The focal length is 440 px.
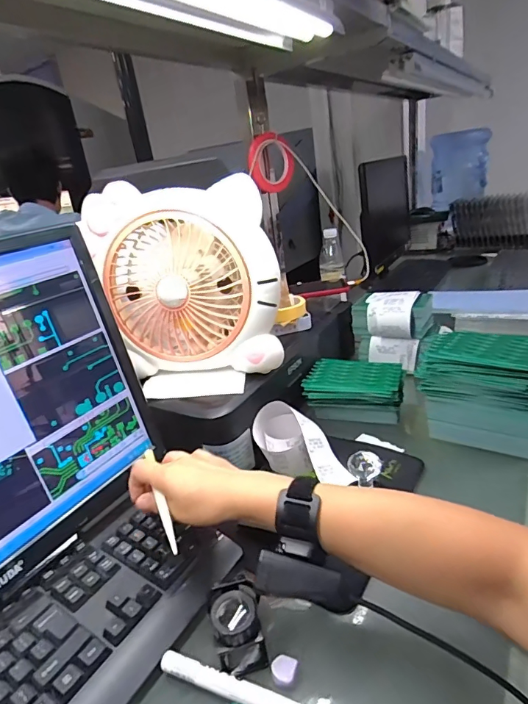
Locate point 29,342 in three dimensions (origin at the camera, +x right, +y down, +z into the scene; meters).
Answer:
(-0.229, -0.010, 0.425)

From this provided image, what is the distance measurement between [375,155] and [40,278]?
150.4 cm

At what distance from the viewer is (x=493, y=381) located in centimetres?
54.5

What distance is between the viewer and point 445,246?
1.676 meters

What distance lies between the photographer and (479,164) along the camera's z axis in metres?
1.731

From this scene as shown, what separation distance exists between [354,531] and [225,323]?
0.311 meters

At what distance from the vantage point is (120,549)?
1.505ft

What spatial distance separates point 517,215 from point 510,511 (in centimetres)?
121.9

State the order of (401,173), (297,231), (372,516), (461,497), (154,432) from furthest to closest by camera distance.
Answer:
(297,231) > (401,173) > (461,497) > (154,432) > (372,516)

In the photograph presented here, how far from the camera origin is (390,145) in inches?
64.34

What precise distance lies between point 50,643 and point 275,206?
2.785ft

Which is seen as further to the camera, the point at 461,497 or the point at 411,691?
the point at 461,497

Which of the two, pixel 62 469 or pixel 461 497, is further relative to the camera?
pixel 461 497

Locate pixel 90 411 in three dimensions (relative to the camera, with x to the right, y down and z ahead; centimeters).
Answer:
(-18.8, 6.4, 47.5)

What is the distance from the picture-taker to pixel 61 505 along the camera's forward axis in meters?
0.447

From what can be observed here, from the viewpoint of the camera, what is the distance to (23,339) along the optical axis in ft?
1.381

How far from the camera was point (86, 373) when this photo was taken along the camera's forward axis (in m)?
0.471

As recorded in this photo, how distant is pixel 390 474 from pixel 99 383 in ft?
1.223

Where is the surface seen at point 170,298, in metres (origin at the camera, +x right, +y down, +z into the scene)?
(-0.119, -0.067, 0.553)

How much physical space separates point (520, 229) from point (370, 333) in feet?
3.293

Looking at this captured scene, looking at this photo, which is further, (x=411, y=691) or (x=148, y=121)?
(x=148, y=121)

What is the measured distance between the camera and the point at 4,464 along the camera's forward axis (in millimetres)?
403

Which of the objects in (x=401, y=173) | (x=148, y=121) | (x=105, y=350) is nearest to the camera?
(x=105, y=350)
